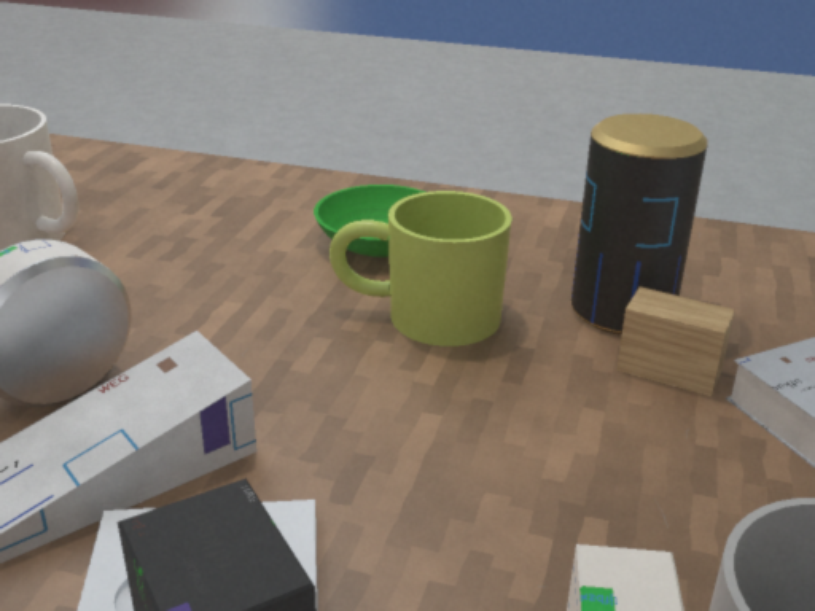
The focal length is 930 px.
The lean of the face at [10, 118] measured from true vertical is 0°.
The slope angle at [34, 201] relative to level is 90°.
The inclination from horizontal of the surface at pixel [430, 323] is 88°.
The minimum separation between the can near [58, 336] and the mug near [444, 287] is 0.125 metres.
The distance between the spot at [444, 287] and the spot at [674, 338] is 0.131 metres.
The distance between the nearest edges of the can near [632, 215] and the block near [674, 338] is 0.010 metres.
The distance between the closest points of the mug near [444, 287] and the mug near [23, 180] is 0.185 metres.
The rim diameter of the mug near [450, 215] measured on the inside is 0.066 metres.
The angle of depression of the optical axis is 30°.
